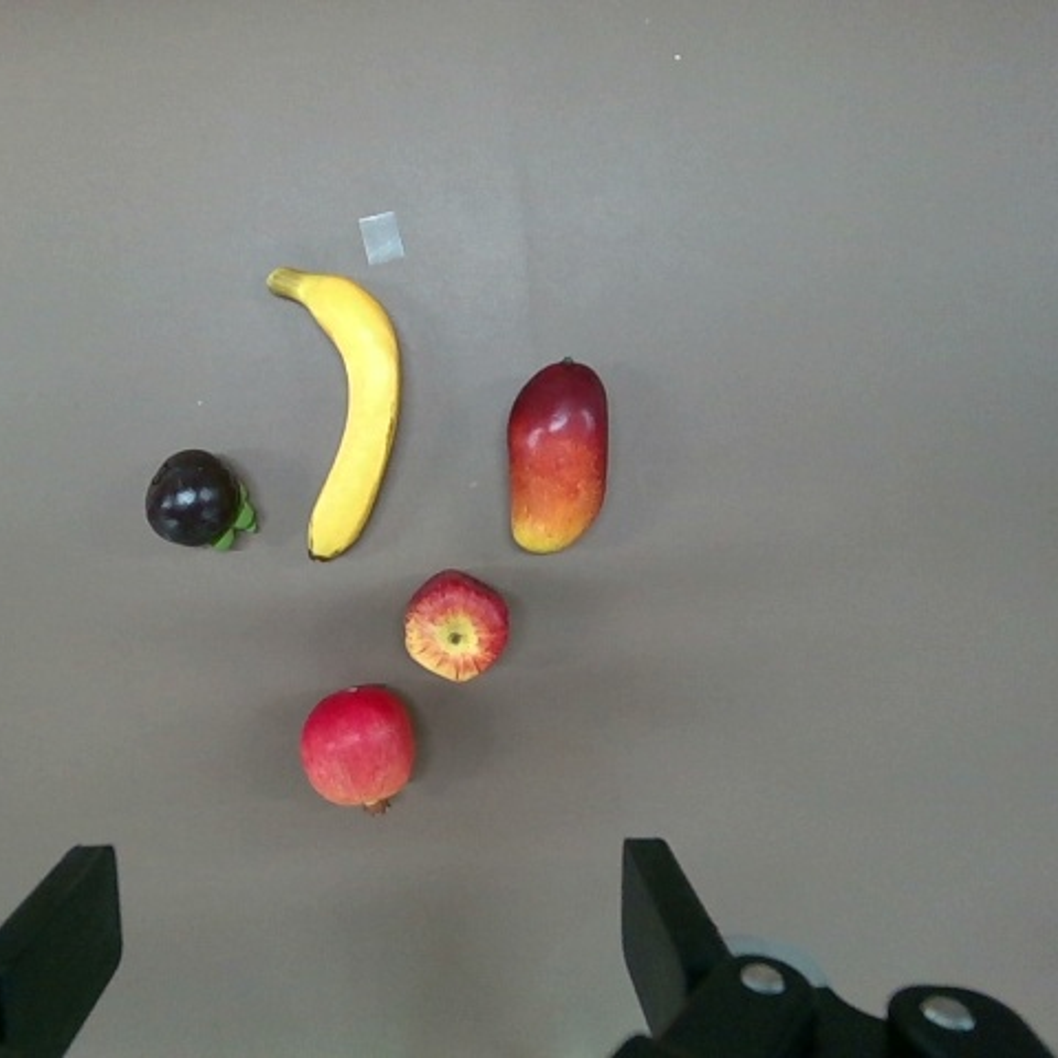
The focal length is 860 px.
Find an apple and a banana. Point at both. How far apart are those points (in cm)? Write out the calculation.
Apple: pixel (455, 627), depth ≈ 54.1 cm
Banana: pixel (351, 411), depth ≈ 54.7 cm
Difference in the image plane ≈ 15.2 cm
Depth difference = 54.7 - 54.1 = 0.6 cm
Straight-line distance = sqrt(difference in the image plane^2 + depth difference^2) = sqrt(15.2^2 + 0.6^2) = 15.2 cm
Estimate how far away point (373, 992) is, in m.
0.66
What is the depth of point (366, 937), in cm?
64.7
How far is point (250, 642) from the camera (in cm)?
60.9
